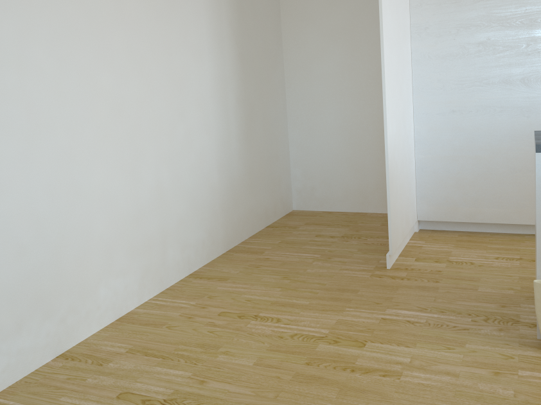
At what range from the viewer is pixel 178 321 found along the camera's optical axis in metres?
3.30

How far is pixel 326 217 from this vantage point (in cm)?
549

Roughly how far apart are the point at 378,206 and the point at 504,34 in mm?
1981

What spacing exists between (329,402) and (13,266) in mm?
1565

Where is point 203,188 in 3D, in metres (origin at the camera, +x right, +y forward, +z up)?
(-0.50, 4.24, 0.11)

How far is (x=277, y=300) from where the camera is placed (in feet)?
11.5

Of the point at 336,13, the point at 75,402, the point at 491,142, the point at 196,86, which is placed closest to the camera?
the point at 75,402

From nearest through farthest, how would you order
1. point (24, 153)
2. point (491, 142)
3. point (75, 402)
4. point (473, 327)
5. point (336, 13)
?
point (75, 402)
point (24, 153)
point (473, 327)
point (491, 142)
point (336, 13)

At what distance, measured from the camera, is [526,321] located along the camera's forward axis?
9.88ft

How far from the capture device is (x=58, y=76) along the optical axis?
9.46ft

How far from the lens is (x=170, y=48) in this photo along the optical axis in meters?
3.78

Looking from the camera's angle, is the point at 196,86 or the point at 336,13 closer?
the point at 196,86

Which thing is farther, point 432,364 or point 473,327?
point 473,327

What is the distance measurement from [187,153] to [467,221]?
2.30 meters

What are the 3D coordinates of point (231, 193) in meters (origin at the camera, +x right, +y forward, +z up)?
(-0.32, 4.64, 0.07)

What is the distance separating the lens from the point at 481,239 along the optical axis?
445 centimetres

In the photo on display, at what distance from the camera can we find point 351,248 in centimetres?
445

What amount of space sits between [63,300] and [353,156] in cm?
326

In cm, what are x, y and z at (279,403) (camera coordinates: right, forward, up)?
(4, 243, -83)

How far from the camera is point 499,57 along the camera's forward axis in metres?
4.22

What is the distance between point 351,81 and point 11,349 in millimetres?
3762

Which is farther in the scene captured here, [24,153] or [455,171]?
[455,171]

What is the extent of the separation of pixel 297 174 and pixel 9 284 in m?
3.49
